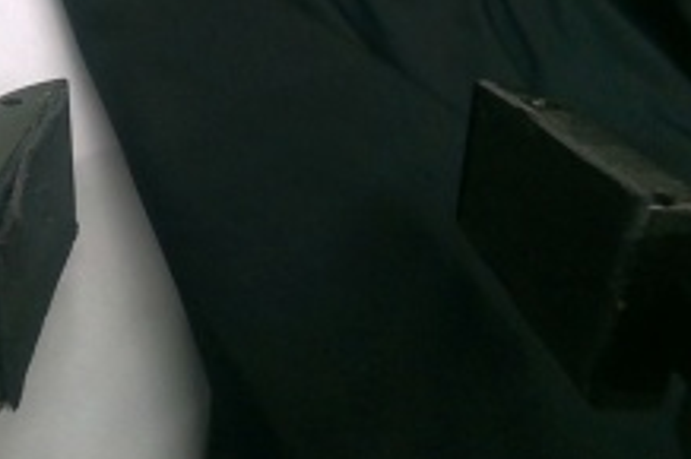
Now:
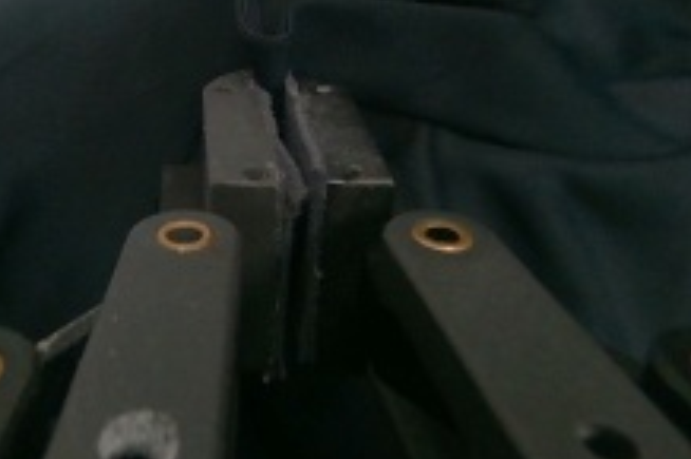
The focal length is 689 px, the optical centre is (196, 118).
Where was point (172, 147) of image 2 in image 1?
moved
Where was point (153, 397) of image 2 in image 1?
on the gripper
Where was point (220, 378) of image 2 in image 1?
on the gripper
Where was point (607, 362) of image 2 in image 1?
on the gripper
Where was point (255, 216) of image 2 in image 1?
on the gripper
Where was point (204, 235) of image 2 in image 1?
on the gripper
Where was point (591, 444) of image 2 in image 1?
on the gripper
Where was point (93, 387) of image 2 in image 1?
on the gripper
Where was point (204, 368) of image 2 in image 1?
on the gripper
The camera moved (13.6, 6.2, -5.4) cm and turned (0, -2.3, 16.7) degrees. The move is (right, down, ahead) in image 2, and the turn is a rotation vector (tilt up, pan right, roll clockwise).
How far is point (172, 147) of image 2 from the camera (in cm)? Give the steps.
In image 1: it moved, so can't triangulate
Depth: about 10.9 cm
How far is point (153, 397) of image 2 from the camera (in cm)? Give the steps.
In image 1: it moves with the camera, so can't triangulate
Depth: about 5.4 cm
